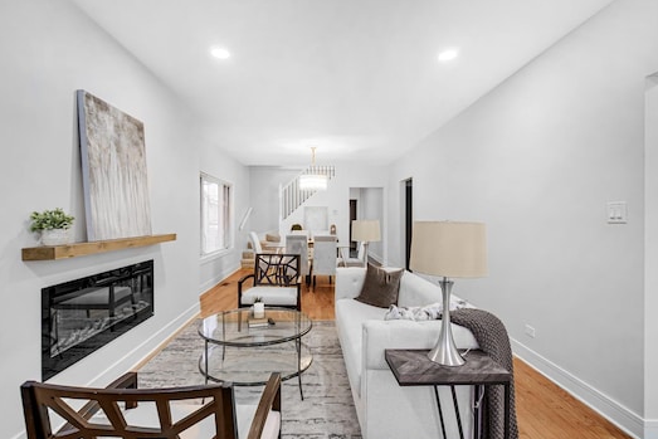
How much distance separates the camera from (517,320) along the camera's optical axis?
129 inches

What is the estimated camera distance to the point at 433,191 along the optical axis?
18.7 feet

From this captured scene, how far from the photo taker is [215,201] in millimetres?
7056

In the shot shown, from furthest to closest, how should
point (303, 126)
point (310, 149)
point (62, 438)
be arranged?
point (310, 149), point (303, 126), point (62, 438)

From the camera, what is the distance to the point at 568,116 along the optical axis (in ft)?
8.88

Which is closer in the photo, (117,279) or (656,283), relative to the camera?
(656,283)

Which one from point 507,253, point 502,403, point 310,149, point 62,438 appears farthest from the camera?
point 310,149

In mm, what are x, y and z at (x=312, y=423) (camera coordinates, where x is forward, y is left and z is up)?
(2130, 106, -1277)

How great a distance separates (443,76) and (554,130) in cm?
114

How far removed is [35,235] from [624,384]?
11.8 ft

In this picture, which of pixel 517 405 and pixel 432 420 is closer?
pixel 432 420

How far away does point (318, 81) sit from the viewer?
356 centimetres

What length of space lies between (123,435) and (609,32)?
3.28m

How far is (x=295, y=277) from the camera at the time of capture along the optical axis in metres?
4.38

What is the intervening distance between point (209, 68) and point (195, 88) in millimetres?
574

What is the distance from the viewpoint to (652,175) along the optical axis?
2.08 m

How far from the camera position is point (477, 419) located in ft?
5.63

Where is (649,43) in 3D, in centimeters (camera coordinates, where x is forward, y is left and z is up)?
(211, -182, 100)

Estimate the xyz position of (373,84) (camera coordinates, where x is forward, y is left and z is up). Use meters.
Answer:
(3.69, -0.44, 1.38)

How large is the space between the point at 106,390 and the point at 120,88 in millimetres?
2662

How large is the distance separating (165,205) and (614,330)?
3.84m

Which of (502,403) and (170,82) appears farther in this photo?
(170,82)

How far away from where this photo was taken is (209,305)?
16.5 feet
